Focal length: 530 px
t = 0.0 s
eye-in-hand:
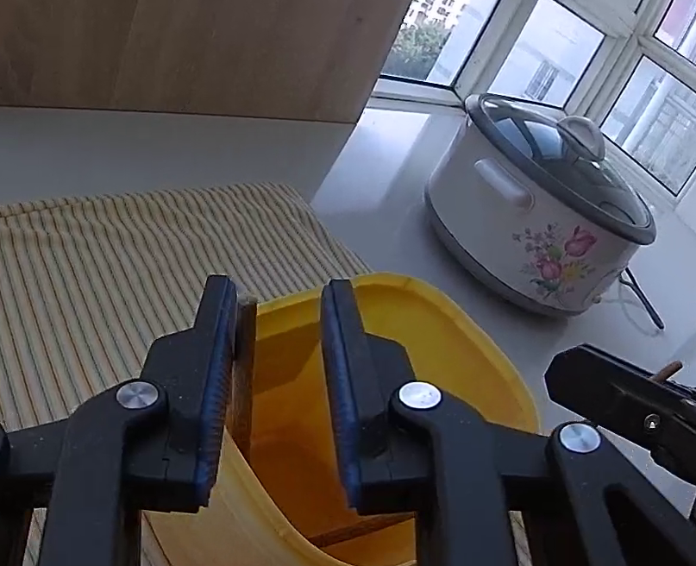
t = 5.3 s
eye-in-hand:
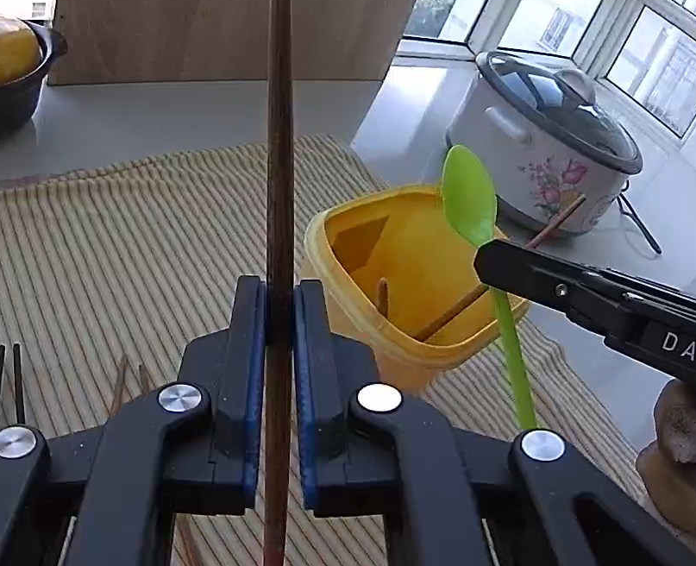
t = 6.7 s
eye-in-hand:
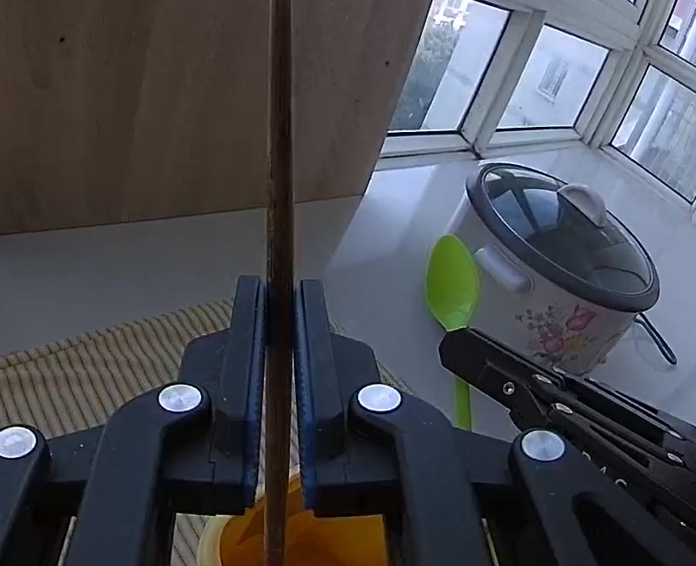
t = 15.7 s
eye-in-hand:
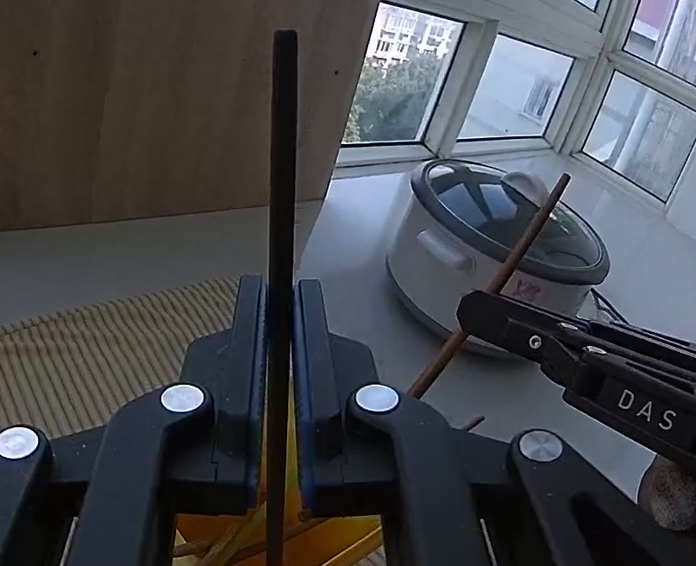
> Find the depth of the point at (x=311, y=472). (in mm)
75 millimetres
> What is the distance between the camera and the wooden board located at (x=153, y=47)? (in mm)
500 millimetres
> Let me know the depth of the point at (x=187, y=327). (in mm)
500 millimetres
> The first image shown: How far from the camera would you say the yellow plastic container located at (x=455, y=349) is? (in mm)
257 millimetres
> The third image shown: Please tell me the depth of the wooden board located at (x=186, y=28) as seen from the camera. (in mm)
439 millimetres
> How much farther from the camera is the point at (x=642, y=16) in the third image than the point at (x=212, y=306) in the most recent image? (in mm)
763 millimetres
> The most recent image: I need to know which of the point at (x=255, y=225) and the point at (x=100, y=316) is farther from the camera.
The point at (x=255, y=225)
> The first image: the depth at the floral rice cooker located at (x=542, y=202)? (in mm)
484 millimetres
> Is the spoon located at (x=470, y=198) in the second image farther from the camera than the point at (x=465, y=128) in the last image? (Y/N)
N
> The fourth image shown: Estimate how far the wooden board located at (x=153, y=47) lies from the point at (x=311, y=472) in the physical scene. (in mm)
546 millimetres
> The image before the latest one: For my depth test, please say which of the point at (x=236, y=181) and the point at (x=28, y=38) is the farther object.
The point at (x=236, y=181)
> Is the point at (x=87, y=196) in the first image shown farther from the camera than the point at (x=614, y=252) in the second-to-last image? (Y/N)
N
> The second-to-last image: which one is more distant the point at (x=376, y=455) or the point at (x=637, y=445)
The point at (x=637, y=445)
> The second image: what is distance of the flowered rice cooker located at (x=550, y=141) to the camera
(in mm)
574 millimetres
